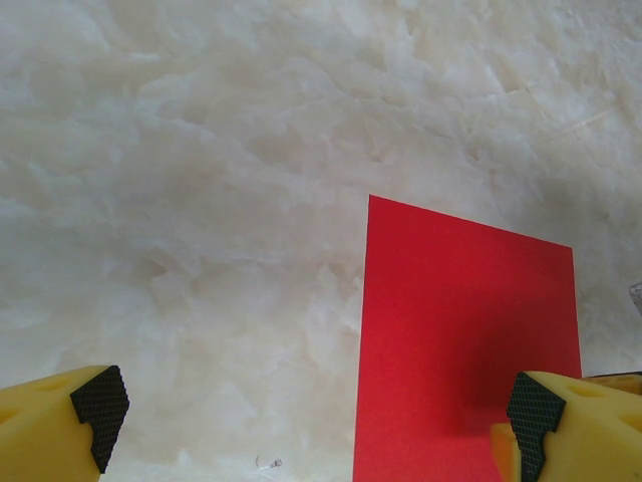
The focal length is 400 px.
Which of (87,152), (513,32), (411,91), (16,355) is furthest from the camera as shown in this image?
(513,32)

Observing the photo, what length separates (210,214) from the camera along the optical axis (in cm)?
19.8

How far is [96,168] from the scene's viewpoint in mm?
180

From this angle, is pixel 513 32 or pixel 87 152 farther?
pixel 513 32

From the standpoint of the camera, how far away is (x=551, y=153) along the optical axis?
324 mm

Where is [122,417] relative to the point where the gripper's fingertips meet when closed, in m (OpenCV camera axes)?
(-0.047, 0.008, 0.002)

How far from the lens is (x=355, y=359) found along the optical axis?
0.216 meters

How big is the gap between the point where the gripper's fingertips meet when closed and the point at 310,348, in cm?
11.5

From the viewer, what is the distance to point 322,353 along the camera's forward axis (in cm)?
20.9

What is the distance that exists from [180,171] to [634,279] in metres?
0.382

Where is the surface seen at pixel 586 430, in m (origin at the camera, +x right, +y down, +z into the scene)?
(0.048, 0.033, 0.069)

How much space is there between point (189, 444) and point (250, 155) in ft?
0.472

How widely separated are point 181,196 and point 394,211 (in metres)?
0.127

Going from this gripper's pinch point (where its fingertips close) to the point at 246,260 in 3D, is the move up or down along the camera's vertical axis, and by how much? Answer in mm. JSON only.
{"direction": "up", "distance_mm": 26}

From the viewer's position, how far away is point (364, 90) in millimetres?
254

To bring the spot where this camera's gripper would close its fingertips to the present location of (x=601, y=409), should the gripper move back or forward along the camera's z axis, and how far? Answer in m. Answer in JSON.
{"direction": "back", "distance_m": 0.023}

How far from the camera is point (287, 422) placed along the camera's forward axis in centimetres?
19.5

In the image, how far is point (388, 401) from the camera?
220 mm

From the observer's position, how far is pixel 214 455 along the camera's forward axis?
178 millimetres

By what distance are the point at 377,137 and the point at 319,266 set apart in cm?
9.5

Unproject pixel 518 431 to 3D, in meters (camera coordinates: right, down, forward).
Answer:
(0.048, 0.044, 0.091)

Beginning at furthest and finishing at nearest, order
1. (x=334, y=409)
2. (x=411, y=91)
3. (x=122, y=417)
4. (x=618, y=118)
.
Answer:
(x=618, y=118) → (x=411, y=91) → (x=334, y=409) → (x=122, y=417)

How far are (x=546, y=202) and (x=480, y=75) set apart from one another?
112 mm

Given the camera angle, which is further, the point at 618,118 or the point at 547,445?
the point at 618,118

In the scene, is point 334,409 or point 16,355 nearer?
point 16,355

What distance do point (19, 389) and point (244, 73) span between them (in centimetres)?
19.0

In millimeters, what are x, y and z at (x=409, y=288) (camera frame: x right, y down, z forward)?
(58, 27, 240)
